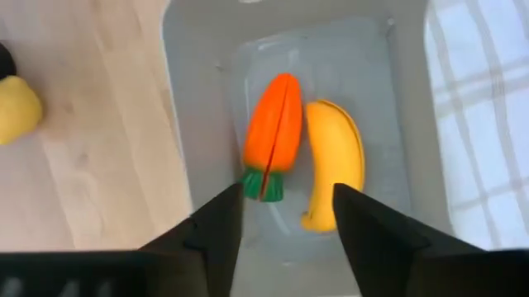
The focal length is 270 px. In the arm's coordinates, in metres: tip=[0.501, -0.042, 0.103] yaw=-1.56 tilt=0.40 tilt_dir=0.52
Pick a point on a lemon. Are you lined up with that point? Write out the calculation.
Lemon: at (16, 107)
Spot straight below the gripper: (306, 175)
Offset right in the image ≈ -0.245 m
Offset up in the image ≈ 0.058 m
Image right, in the arm's axes = (cos(yaw), sin(yaw)) = (cos(-1.56), sin(-1.56)) = (0.011, -1.000)
Image up, in the arm's axes = (-sin(yaw), cos(yaw)) = (1.000, 0.011)
Move = offset right × image right + offset up × image up = -0.245 × (0.011, -1.000) + 0.058 × (1.000, 0.011) = (0.055, 0.246) m
Target = tip + move = (0.501, -0.042) + (0.055, 0.246) = (0.556, 0.204) m
Length of the move = √(0.055² + 0.246²) = 0.252 m
Lined up (within 0.02 m)? 0.252 ≥ 0.02, so no
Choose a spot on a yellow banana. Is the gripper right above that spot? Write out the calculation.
Yellow banana: at (335, 161)
Spot straight below the gripper: (306, 175)
Offset right in the image ≈ 0.021 m
Offset up in the image ≈ 0.012 m
Image right, in the arm's axes = (cos(yaw), sin(yaw)) = (cos(-1.56), sin(-1.56)) = (0.011, -1.000)
Image up, in the arm's axes = (-sin(yaw), cos(yaw)) = (1.000, 0.011)
Move = offset right × image right + offset up × image up = 0.021 × (0.011, -1.000) + 0.012 × (1.000, 0.011) = (0.012, -0.021) m
Target = tip + move = (0.501, -0.042) + (0.012, -0.021) = (0.513, -0.063) m
Length of the move = √(0.012² + (-0.021)²) = 0.024 m
Lined up (within 0.02 m)? 0.024 ≥ 0.02, so no
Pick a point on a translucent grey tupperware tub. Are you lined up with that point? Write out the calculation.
Translucent grey tupperware tub: at (186, 107)
Spot straight below the gripper: (306, 175)
Offset right in the image ≈ -0.067 m
Offset up in the image ≈ 0.046 m
Image right, in the arm's axes = (cos(yaw), sin(yaw)) = (cos(-1.56), sin(-1.56)) = (0.011, -1.000)
Image up, in the arm's axes = (-sin(yaw), cos(yaw)) = (1.000, 0.011)
Move = offset right × image right + offset up × image up = -0.067 × (0.011, -1.000) + 0.046 × (1.000, 0.011) = (0.045, 0.068) m
Target = tip + move = (0.501, -0.042) + (0.045, 0.068) = (0.546, 0.026) m
Length of the move = √(0.045² + 0.068²) = 0.082 m
Lined up (within 0.02 m)? 0.082 ≥ 0.02, so no
